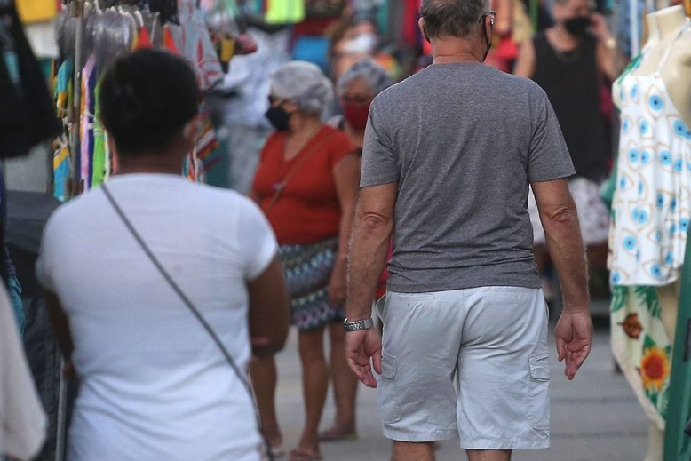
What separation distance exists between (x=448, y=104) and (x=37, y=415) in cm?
531

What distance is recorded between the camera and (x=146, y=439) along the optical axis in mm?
7572

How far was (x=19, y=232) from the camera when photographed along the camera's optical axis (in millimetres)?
11614

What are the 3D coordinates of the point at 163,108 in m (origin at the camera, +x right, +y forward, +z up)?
(-0.35, 7.84, 0.23)

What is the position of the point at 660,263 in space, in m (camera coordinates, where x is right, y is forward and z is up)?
(1.27, 16.53, -0.13)

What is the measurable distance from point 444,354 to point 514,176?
1.93ft

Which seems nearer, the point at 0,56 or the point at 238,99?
the point at 0,56

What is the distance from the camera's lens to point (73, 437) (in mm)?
7807

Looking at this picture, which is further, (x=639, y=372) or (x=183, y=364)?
(x=639, y=372)

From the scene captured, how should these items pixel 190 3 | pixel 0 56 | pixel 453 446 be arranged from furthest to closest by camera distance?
1. pixel 453 446
2. pixel 190 3
3. pixel 0 56

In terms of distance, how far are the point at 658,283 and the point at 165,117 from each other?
8826 mm

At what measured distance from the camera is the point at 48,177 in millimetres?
14074

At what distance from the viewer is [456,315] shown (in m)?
12.5

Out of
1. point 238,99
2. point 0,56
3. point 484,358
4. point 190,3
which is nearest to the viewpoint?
point 0,56

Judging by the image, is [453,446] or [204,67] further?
[453,446]

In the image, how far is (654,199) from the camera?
651 inches

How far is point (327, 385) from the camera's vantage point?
2032 cm

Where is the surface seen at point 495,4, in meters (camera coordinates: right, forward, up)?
(1.20, 32.84, 1.81)

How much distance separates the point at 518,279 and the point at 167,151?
4.78 m

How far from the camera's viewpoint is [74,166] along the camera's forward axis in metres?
14.4

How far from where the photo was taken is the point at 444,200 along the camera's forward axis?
12.5 metres

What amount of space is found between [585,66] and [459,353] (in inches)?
600

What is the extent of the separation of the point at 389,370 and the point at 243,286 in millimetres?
4969
